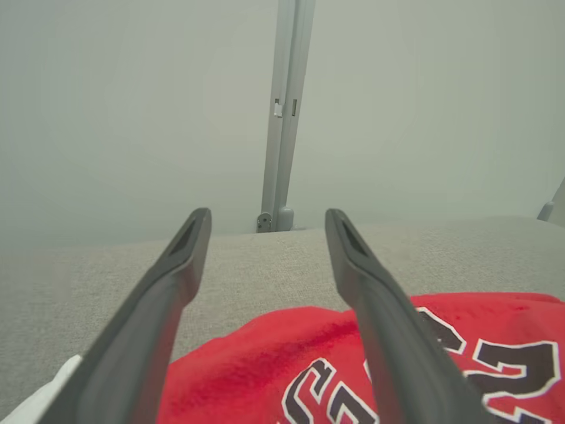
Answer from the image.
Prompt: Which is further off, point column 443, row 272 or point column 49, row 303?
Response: point column 443, row 272

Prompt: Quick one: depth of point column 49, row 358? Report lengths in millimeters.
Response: 191 mm

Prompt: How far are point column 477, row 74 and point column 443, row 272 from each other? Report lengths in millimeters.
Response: 588 mm

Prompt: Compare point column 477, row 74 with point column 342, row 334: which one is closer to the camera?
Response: point column 342, row 334

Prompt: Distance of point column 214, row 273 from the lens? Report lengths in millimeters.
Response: 295 mm

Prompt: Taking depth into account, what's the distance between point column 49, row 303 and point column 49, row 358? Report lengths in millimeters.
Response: 61 mm

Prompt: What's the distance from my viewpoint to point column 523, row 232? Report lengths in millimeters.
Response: 487 mm

